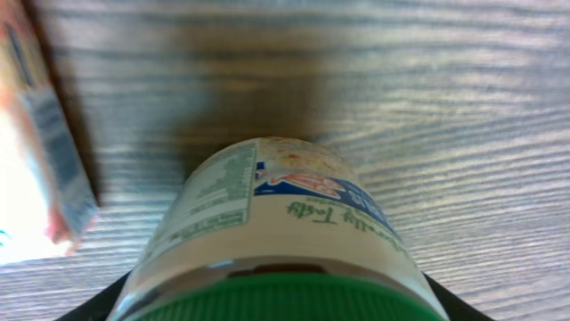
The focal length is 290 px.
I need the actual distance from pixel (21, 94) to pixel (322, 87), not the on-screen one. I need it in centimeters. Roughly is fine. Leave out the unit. 8
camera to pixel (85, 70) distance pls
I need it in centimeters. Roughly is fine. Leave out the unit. 9
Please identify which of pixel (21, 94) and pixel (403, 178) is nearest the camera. pixel (21, 94)
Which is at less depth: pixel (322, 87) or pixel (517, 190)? pixel (322, 87)
